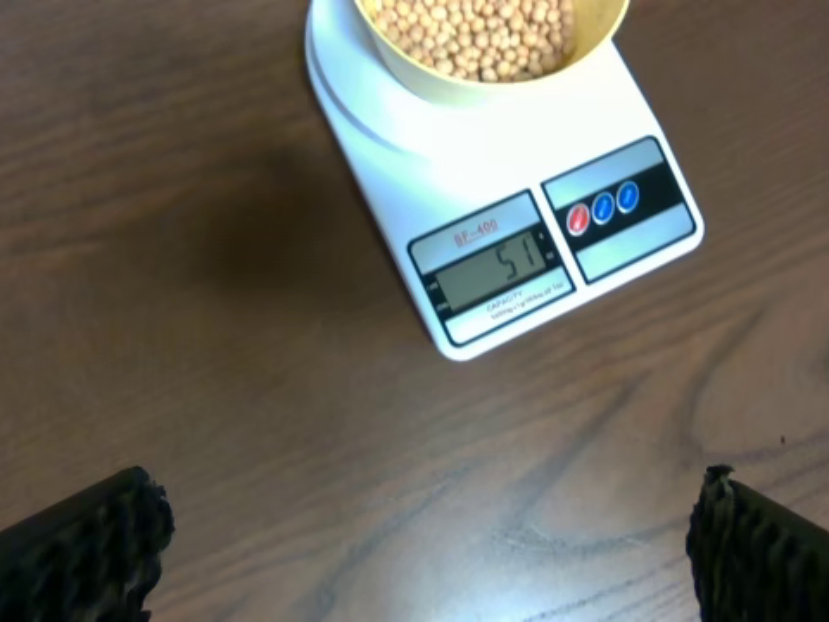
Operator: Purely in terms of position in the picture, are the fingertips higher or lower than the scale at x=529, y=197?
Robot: The fingertips are lower in the picture.
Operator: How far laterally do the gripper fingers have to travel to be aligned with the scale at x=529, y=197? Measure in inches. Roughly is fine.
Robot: From here, 2 inches right.
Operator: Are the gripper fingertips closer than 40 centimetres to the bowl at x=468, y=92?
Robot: Yep.
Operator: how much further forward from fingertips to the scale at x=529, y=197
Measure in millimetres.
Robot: Roughly 199 millimetres.
